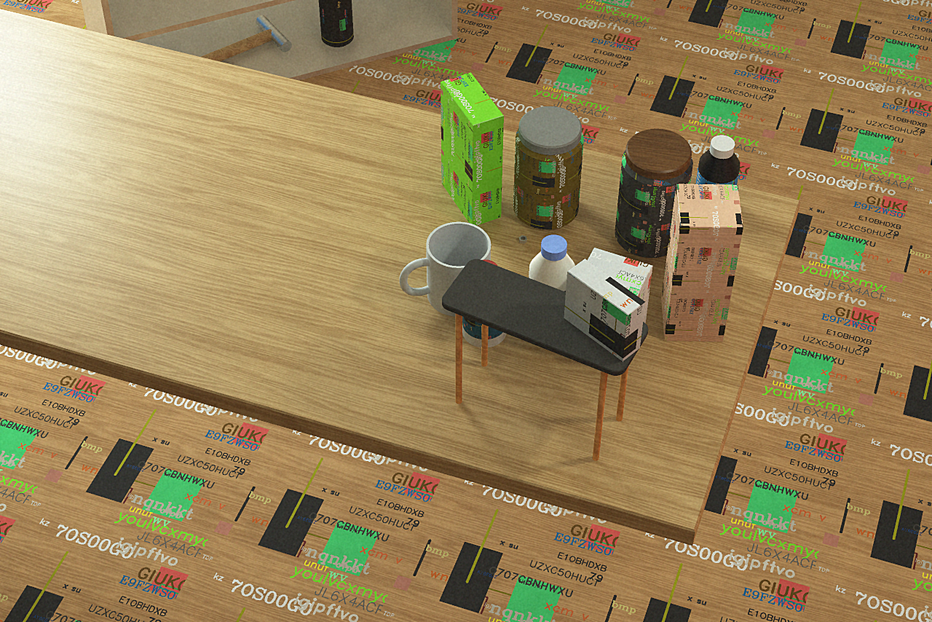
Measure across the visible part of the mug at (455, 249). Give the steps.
Real size ~ 10.2 cm
Edges: (427, 295), (471, 224)
Apparent size = sqrt((471 - 427)**2 + (295 - 224)**2) = 84 px
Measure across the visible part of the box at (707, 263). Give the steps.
Real size ~ 8.2 cm
Edges: (666, 258), (735, 267)
Apparent size = sqrt((735 - 666)**2 + (267 - 258)**2) = 70 px
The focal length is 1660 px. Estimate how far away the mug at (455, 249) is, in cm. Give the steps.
Depth = focal length * real size / apparent size = 1660 * 10.2 / 84 = 201.6 cm
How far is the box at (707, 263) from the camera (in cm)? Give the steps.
Depth = focal length * real size / apparent size = 1660 * 8.2 / 70 = 194.5 cm
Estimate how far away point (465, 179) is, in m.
2.097
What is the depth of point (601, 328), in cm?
176.0
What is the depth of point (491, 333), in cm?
198.1
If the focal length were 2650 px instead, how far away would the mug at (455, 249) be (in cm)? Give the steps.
Depth = focal length * real size / apparent size = 2650 * 10.2 / 84 = 321.8 cm
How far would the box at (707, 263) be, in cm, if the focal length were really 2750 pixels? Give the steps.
Depth = focal length * real size / apparent size = 2750 * 8.2 / 70 = 322.1 cm
